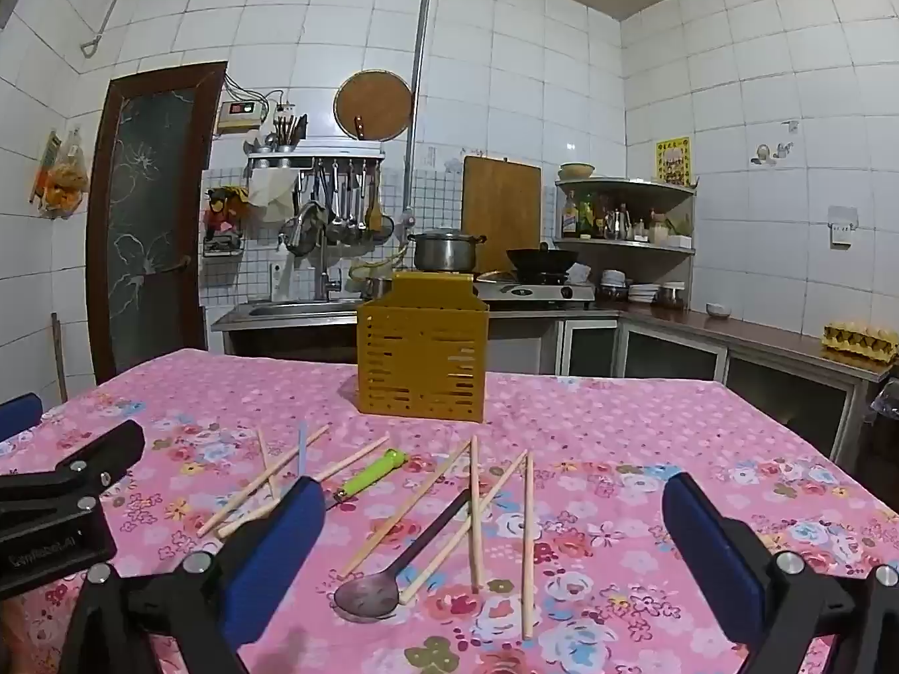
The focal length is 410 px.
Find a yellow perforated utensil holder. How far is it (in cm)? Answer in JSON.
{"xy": [422, 338], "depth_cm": 45.5}
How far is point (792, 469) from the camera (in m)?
0.348
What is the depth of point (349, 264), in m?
1.652
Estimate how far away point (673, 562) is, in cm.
23.8
